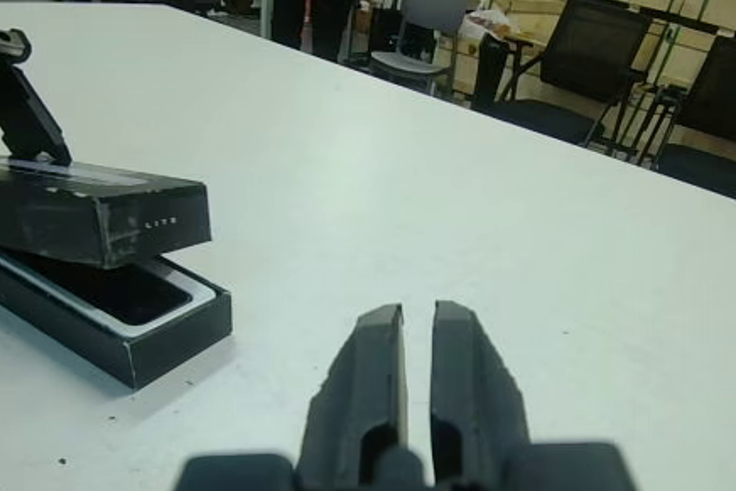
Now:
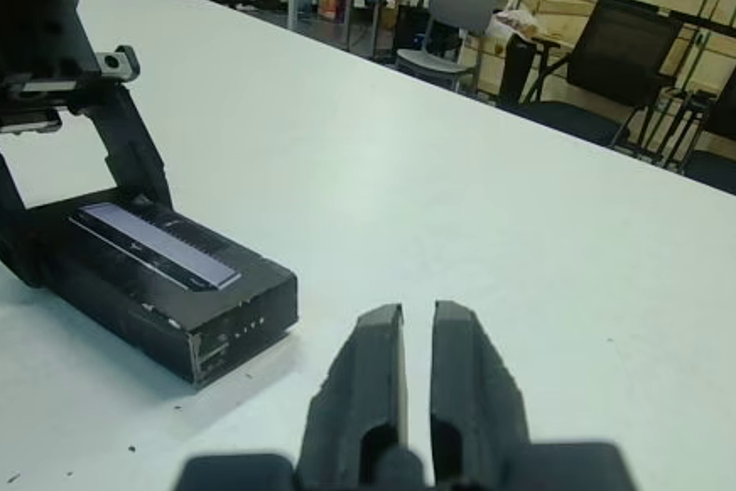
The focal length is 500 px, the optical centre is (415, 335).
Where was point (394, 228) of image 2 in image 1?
[351, 228]
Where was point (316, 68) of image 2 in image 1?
[280, 71]
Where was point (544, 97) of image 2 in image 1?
[518, 95]
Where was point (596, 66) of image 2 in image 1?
[569, 64]
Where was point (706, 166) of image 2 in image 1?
[679, 159]
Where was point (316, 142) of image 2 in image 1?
[276, 145]
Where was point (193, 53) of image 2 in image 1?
[152, 59]
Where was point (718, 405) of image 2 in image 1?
[671, 393]
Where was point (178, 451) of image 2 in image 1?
[113, 459]
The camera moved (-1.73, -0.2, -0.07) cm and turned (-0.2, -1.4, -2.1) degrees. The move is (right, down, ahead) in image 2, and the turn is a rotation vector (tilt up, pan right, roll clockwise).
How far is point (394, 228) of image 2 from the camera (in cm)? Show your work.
In image 1: (351, 228)
Lens distortion: small
With the camera's turn undone = (351, 228) rotated by (0.2, 1.4, 2.1) degrees = (367, 224)
Shift in x = 367 - 394 = -27 px
Pixels from centre = 367 - 415 = -48 px
Depth = (focal length · move right - pixels from centre · move ahead) / shift = (500 · (-1.73) - (-48) · (-0.07)) / (-27) = (-865 - 3.36) / (-27) = -868.36 / (-27) = 32.2 cm
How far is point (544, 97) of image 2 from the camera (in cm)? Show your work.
In image 1: (518, 95)
Lens distortion: small
With the camera's turn undone = (518, 95) rotated by (0.2, 1.4, 2.1) degrees = (540, 96)
Shift in x = 540 - 544 = -4 px, too small to triangulate
Estimated depth ≈ 261.6 cm
